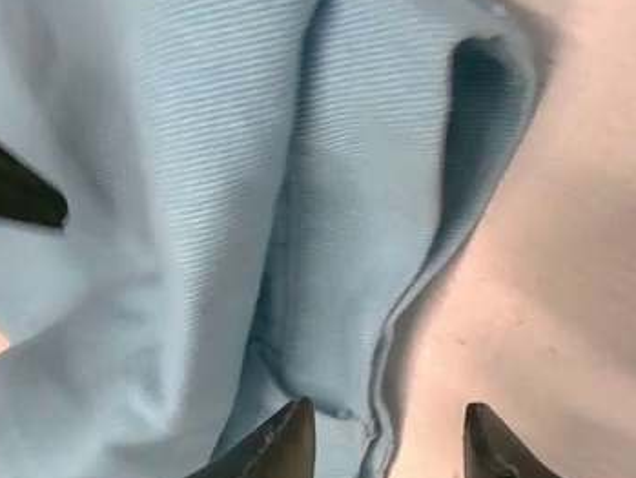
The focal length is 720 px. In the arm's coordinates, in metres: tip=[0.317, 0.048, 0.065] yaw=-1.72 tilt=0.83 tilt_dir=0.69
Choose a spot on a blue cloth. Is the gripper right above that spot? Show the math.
Blue cloth: pixel (274, 106)
Going straight down, the gripper lands at: (522, 349)
Error right in the image ≈ -0.037 m
Error up in the image ≈ 0.061 m
Image right, in the arm's axes = (cos(yaw), sin(yaw)) = (cos(-1.72), sin(-1.72)) = (-0.149, -0.989)
Image up, in the arm's axes = (-sin(yaw), cos(yaw)) = (0.989, -0.149)
Move = error right * image right + error up * image up = -0.037 * (-0.149, -0.989) + 0.061 * (0.989, -0.149) = (0.066, 0.028) m
Goal = tip + move = (0.317, 0.048) + (0.066, 0.028) = (0.383, 0.076) m
Length of the move = sqrt(0.066^2 + 0.028^2) = 0.072 m
Lined up (within 0.02 m)? 0.072 >= 0.02, so no
